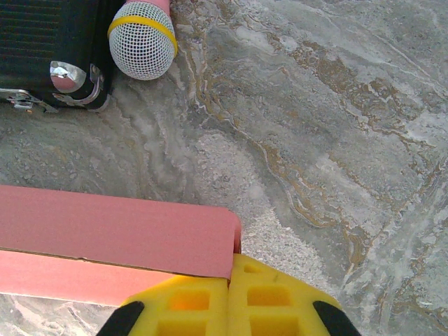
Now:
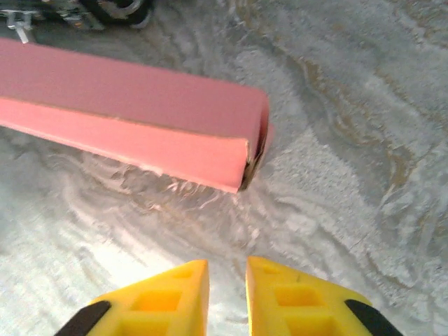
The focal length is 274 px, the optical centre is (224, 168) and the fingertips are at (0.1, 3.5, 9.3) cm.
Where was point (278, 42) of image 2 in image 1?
[238, 126]
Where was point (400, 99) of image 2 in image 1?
[353, 181]
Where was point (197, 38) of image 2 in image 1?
[158, 121]
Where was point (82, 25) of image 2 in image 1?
[35, 111]
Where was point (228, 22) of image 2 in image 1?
[189, 106]
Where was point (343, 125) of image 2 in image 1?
[303, 208]
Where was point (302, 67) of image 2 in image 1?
[262, 151]
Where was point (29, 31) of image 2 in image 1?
out of view
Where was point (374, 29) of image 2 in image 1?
[326, 116]
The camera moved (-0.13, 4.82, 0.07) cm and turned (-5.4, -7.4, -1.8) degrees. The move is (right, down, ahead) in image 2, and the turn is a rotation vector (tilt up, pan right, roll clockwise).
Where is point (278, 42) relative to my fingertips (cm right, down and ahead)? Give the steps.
Same point in image 1: (238, 126)
Lens distortion: small
Corrected for the turn = (238, 126) rotated by (5.4, 7.4, 1.8) degrees = (276, 99)
Shift in y = 99 - 42 = 57 px
Pixels from centre = 99 - 168 = -69 px
Depth = (focal length * move down - pixels from centre * move ahead) / shift = (274 * 4.82 - (-69) * 0.07) / 57 = (1320.68 - (-4.83)) / 57 = 1325.51 / 57 = 23.3 cm
Right of the camera ≈ 4.5 cm
Down from the camera ≈ -10.8 cm
Offset = (right, down, depth) - fingertips = (4.5, -10.8, 23.3) - (0.1, 3.5, 9.3) = (4.4, -14.3, 14.0) cm
Between the fingers? no
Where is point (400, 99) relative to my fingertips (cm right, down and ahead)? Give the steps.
Same point in image 1: (353, 181)
Lens distortion: small
Corrected for the turn = (353, 181) rotated by (5.4, 7.4, 1.8) degrees = (399, 160)
Shift in y = 160 - 99 = 61 px
Pixels from centre = 160 - 168 = -8 px
Depth = (focal length * move down - pixels from centre * move ahead) / shift = (274 * 4.82 - (-8) * 0.07) / 61 = (1320.68 - (-0.56)) / 61 = 1321.24 / 61 = 21.7 cm
Right of the camera = (x - centre x) * depth / focal length = (400 - 224) * 21.7 / 274 = 13.9 cm
Down from the camera = (y - centre y) * depth / focal length = (99 - 168) * 21.7 / 274 = -5.5 cm
Offset = (right, down, depth) - fingertips = (13.9, -5.5, 21.7) - (0.1, 3.5, 9.3) = (13.8, -9.0, 12.4) cm
Between the fingers? no
